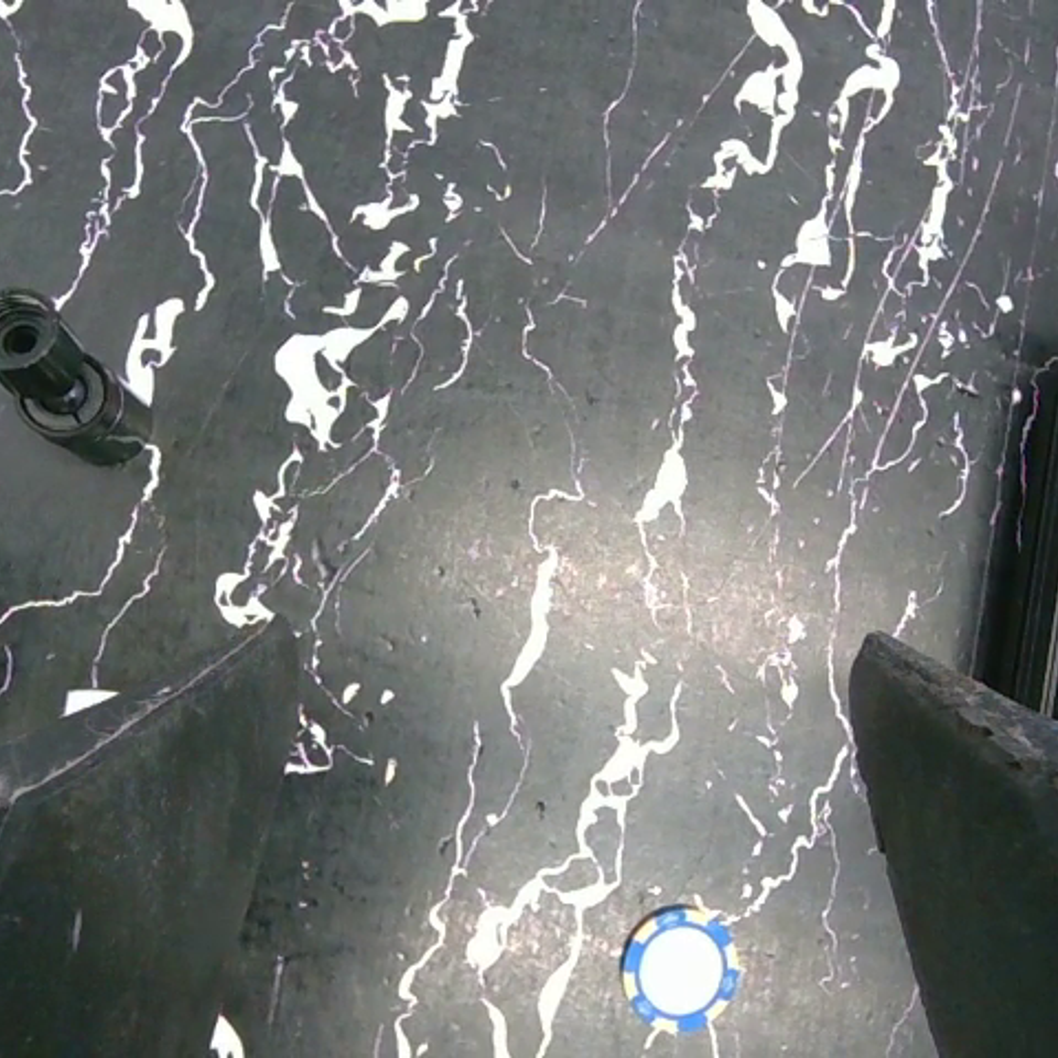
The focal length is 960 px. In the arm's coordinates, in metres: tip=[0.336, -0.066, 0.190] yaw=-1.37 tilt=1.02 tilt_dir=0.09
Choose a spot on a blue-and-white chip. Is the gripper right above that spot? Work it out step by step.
Blue-and-white chip: at (682, 966)
Going straight down, the gripper lands at: (480, 659)
Error right in the picture ≈ 0.069 m
Error up in the picture ≈ -0.102 m
Picture right, in the arm's axes = (cos(yaw), sin(yaw)) = (cos(-1.37), sin(-1.37)) = (0.199, -0.980)
Picture up, in the arm's axes = (-sin(yaw), cos(yaw)) = (0.980, 0.199)
Move = error right × picture right + error up × picture up = 0.069 × (0.199, -0.980) + (-0.102) × (0.980, 0.199) = (-0.086, -0.088) m
Goal = tip + move = (0.336, -0.066) + (-0.086, -0.088) = (0.250, -0.154) m
Distance to move = √((-0.086)² + (-0.088)²) = 0.123 m
Lined up (within 0.02 m)? 0.123 ≥ 0.02, so no
